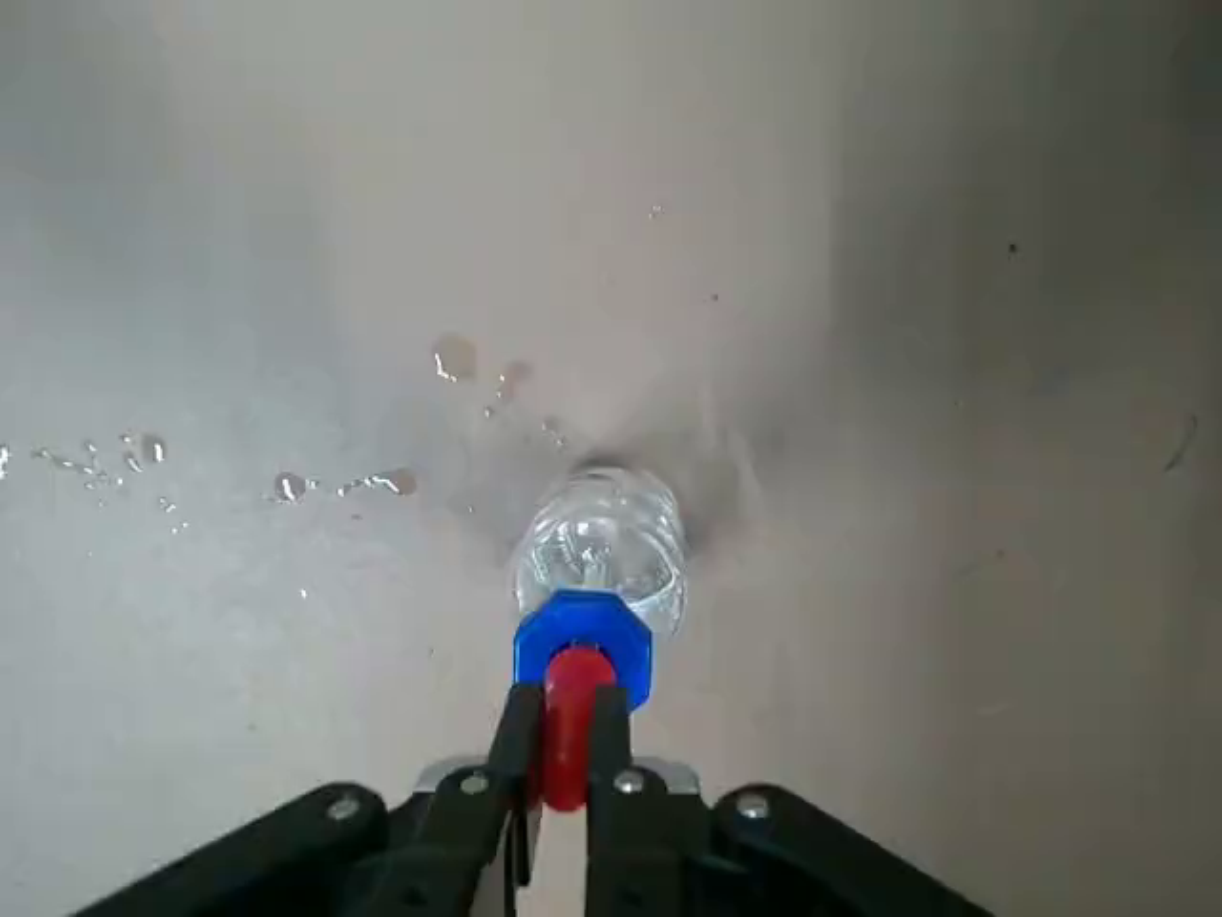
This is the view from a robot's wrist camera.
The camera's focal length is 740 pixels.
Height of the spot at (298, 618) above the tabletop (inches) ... 0.0
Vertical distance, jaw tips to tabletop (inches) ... 5.4
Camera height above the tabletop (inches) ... 10.7
